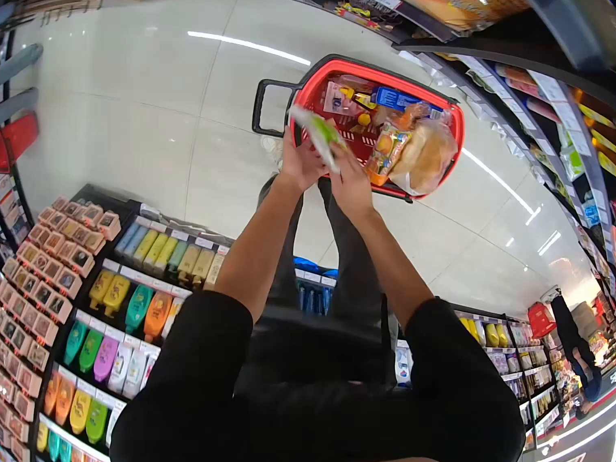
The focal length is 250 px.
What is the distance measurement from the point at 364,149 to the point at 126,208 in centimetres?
118.4

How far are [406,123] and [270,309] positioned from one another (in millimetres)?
533

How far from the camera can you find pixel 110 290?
0.782 meters

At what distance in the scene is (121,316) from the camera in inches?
32.51

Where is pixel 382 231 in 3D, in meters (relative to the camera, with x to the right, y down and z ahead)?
(0.137, 0.001, 0.447)

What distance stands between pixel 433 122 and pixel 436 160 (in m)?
0.098

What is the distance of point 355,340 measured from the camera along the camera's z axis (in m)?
0.482

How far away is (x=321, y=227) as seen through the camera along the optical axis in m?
1.519

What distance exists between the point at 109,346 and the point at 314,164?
956mm

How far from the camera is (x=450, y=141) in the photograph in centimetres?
52.0

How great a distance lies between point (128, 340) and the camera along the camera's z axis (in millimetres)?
682

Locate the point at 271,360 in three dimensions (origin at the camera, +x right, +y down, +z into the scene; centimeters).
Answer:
(-7.3, 25.7, 44.4)

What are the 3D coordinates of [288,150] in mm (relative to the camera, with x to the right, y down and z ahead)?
(-39, -160, 481)

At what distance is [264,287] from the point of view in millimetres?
373

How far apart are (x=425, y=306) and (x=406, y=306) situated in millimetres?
38

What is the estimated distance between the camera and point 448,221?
4.357 ft

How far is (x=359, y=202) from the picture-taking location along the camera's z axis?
0.438 metres
